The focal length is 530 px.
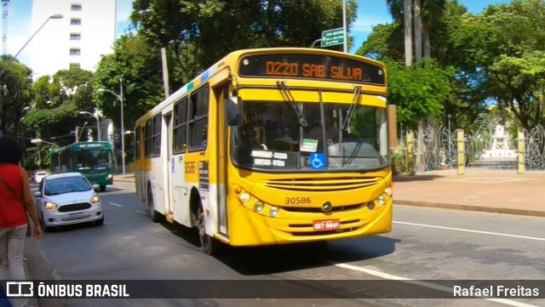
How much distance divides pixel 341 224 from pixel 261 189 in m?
1.29

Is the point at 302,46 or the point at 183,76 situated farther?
the point at 183,76

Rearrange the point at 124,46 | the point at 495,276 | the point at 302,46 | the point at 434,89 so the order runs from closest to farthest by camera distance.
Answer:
the point at 495,276
the point at 434,89
the point at 302,46
the point at 124,46

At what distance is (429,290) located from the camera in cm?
625

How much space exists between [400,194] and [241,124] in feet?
44.2

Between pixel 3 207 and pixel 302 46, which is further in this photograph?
pixel 302 46

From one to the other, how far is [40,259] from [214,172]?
4279 millimetres

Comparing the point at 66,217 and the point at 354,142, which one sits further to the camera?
the point at 66,217

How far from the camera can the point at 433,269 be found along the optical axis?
7.35 meters

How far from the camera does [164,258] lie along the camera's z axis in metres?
9.09

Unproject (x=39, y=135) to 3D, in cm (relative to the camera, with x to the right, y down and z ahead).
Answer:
(-3426, -263, 7738)

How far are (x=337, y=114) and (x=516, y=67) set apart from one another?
32969 mm

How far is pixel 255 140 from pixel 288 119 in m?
0.55

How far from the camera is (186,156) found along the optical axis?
9695mm

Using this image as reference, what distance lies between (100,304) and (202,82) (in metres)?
3.98

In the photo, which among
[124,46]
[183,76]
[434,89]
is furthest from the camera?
[124,46]

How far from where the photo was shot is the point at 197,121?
907 centimetres

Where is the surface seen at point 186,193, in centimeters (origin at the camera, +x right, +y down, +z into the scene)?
(-160, 75, 980)

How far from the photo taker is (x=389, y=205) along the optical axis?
8.00 m

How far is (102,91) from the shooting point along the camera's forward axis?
4856cm

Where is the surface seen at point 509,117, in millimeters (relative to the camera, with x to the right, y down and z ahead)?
(24359, -3674, 54031)

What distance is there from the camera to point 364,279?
6.91 metres

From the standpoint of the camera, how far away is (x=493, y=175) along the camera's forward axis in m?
25.7
